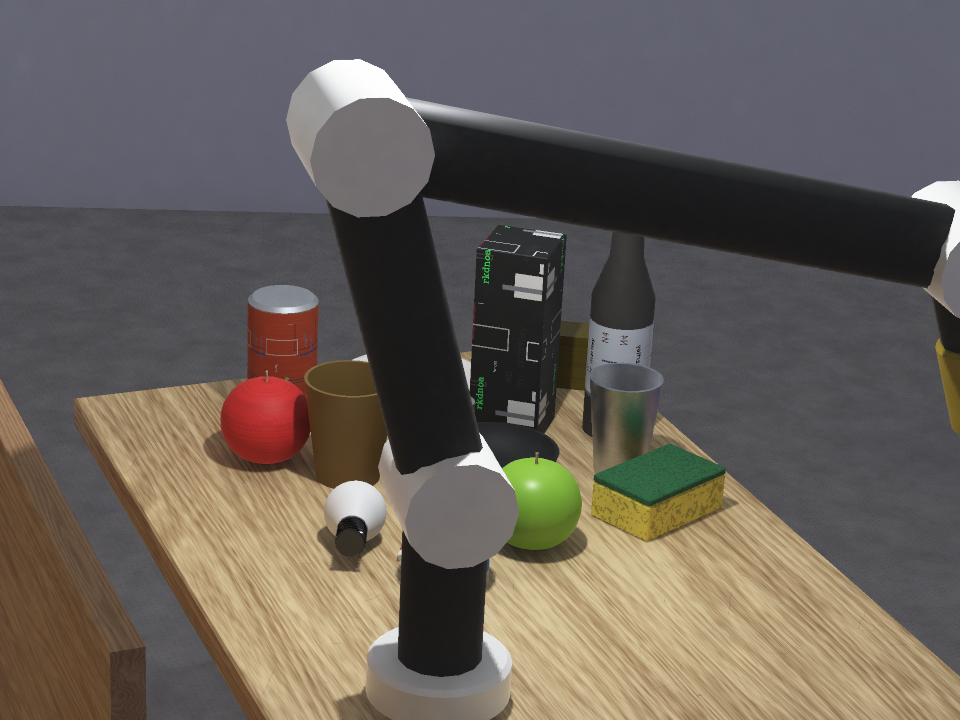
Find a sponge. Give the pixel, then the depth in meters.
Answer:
[657, 491], 1.964 meters

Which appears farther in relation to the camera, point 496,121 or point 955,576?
point 955,576

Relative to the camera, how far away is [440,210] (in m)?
4.588

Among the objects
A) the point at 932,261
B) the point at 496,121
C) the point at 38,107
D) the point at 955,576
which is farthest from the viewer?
the point at 38,107

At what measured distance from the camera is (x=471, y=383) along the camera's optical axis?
2124 millimetres

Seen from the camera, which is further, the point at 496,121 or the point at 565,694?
the point at 565,694

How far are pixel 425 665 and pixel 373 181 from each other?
0.388 m

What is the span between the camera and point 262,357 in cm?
211.6

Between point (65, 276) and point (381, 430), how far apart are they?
90.07 inches

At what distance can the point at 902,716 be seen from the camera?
1720 mm

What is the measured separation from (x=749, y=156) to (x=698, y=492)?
266.7cm

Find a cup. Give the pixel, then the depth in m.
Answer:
(623, 411), 2.034 m

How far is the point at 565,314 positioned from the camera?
4133 mm

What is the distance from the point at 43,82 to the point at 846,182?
63.79 inches

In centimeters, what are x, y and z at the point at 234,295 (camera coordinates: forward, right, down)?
(414.1, -44.8, -11.8)

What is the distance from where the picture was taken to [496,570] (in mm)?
1903

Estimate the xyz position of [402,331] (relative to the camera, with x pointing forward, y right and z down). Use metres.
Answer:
(1.557, -0.053, -0.020)

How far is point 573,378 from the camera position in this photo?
2254 mm

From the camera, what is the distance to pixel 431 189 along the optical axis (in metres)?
1.530
